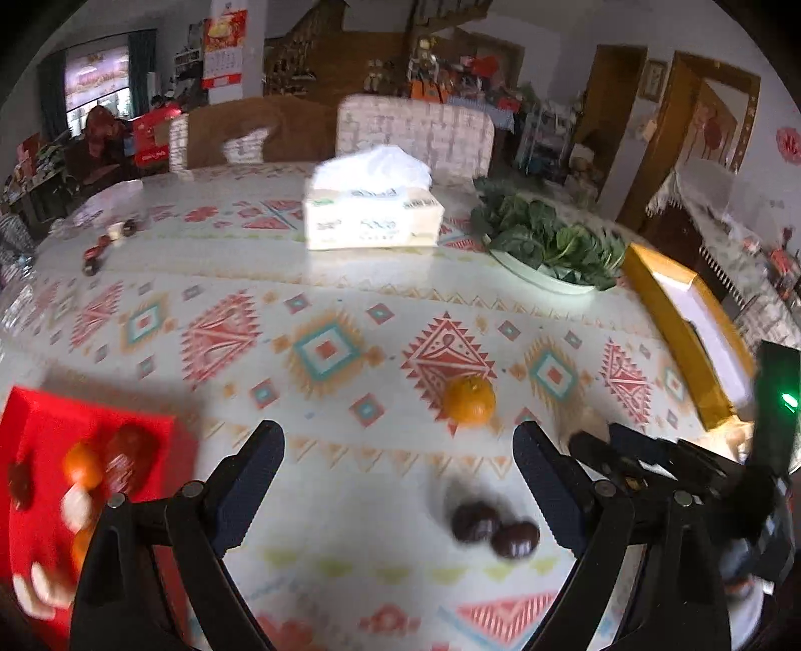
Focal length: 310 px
Looking at the picture, what's the actual width of the orange at x=468, y=398?
A. 0.128 meters B. 0.065 meters C. 0.033 meters
=> C.
If I'm looking through this camera, how far away is the orange at x=468, y=398?
A. 0.093 meters B. 0.348 meters C. 0.180 meters D. 0.048 meters
=> C.
